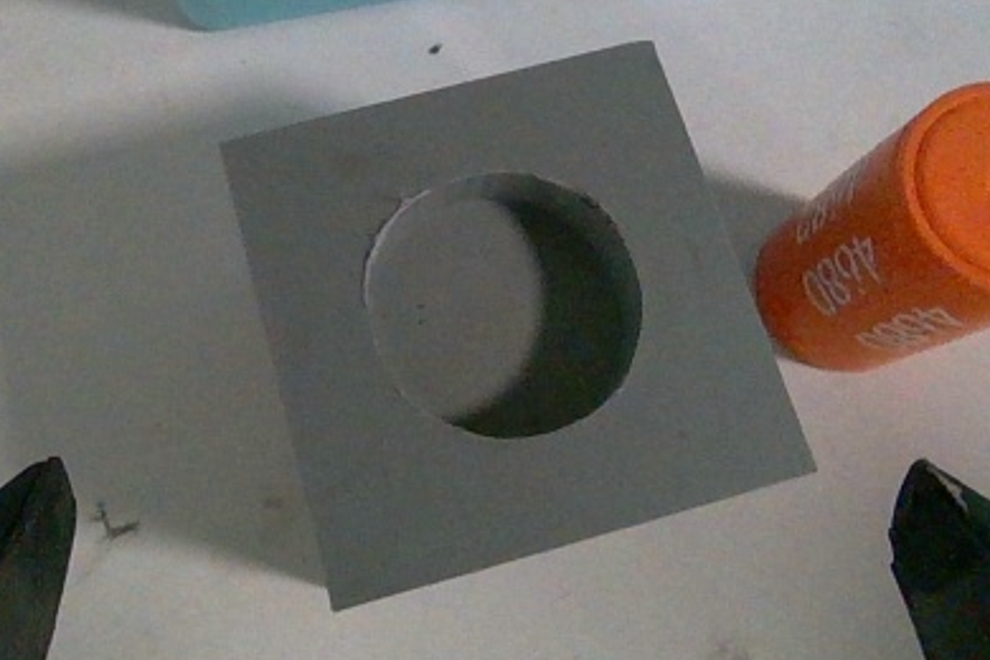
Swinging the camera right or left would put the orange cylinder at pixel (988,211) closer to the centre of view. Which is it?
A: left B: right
B: right
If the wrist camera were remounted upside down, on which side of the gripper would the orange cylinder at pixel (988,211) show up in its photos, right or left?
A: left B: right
A: left
